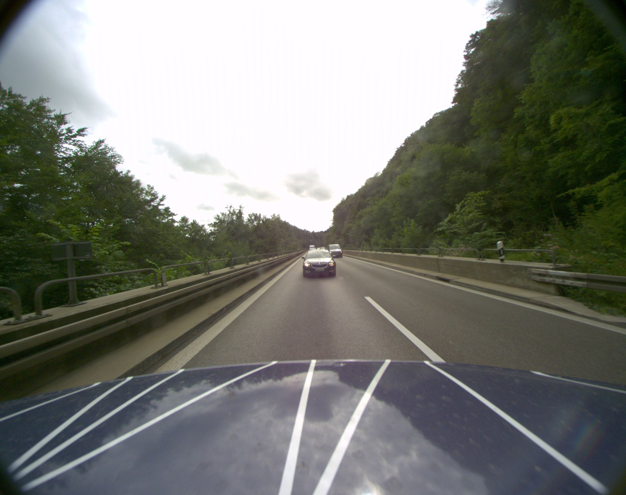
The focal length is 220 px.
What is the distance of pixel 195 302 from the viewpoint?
520cm

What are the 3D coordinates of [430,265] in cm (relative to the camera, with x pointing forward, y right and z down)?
(1118, 589, 79)

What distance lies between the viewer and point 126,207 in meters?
13.5

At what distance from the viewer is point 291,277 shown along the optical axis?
42.0 ft

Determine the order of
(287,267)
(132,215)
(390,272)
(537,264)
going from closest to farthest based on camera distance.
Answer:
(537,264)
(390,272)
(132,215)
(287,267)

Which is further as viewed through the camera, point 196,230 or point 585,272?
point 196,230

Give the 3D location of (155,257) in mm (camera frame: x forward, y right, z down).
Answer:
(14506, -10479, 508)

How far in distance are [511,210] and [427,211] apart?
697 cm

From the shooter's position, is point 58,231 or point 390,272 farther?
point 390,272

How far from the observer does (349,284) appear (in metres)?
9.56

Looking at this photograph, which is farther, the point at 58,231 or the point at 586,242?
the point at 586,242

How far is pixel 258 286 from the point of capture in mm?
9089

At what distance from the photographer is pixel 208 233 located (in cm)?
3847

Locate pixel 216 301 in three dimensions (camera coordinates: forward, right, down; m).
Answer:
(6.56, -2.93, 1.54)

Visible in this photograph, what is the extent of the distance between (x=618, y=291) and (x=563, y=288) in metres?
0.89

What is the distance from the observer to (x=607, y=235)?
900 cm

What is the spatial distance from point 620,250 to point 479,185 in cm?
1557

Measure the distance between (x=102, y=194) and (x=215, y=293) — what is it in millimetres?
15217

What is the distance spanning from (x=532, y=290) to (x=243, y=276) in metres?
9.18

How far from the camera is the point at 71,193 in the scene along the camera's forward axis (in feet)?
30.5

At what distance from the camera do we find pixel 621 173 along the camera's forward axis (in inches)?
419

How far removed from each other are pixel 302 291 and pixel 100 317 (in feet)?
19.6

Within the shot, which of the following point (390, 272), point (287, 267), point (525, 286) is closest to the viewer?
point (525, 286)
